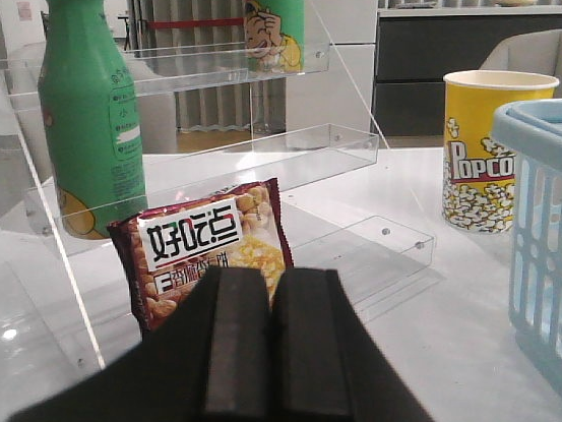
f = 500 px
Give the depth of the point at (429, 269) relative to the camera. Report lengths in cm. Round it. Return JSON.
Answer:
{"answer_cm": 53}
If I'm looking through this camera, how far away is the point at (497, 287), in cm? Round it. Return JSON.
Answer:
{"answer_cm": 50}
Nearer to camera: the point at (314, 190), or the point at (406, 221)? Return JSON.
Answer:
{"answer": "point at (406, 221)"}
Hey, which is nearer the camera, the point at (36, 285) or the point at (44, 116)? Return JSON.
Answer:
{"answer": "point at (44, 116)"}
Depth of the point at (478, 400) from the viewer, in cm? Round it. Return JSON.
Answer:
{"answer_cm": 36}
